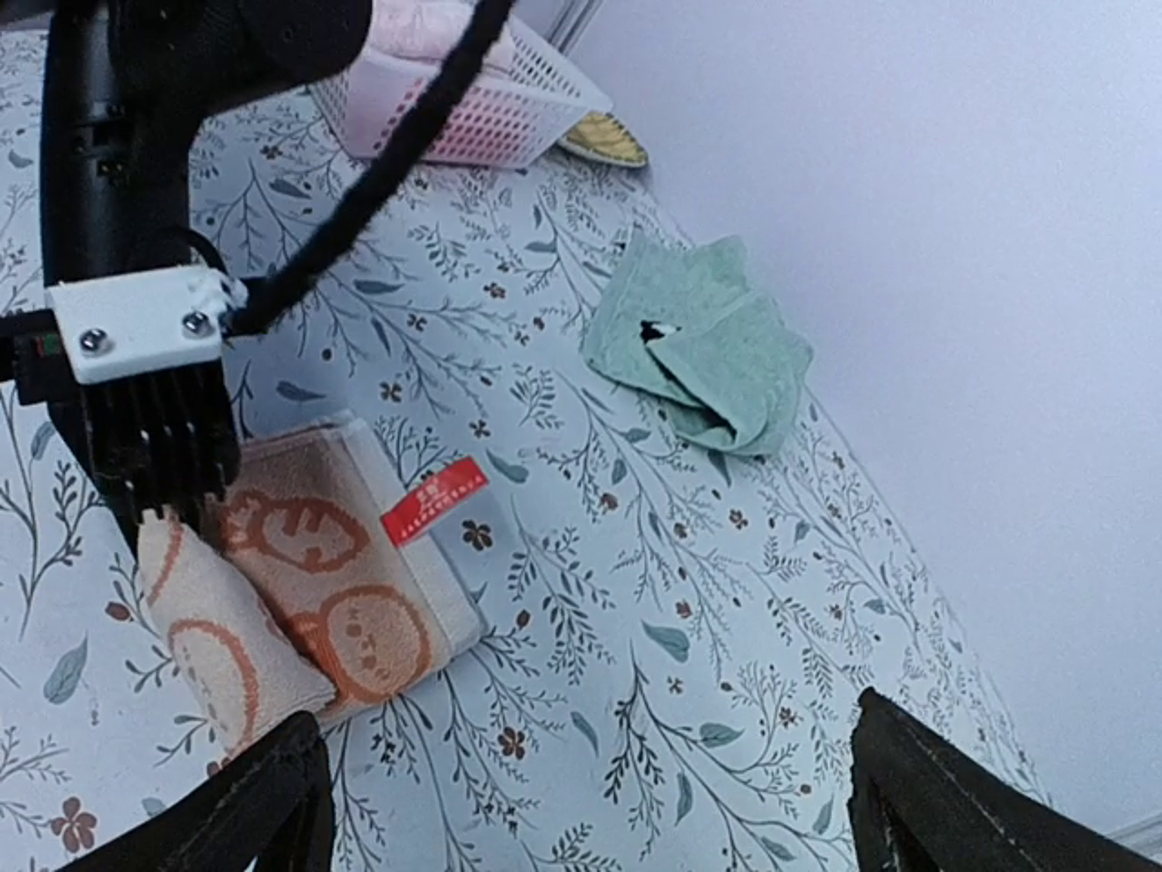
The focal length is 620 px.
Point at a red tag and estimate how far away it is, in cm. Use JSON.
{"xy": [462, 480], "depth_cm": 25.1}
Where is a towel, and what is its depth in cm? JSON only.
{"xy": [247, 680], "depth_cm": 17.0}
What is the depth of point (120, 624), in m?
0.185
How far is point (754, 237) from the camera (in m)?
0.629
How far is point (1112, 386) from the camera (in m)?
0.395
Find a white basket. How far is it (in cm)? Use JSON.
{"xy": [511, 118], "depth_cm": 46.6}
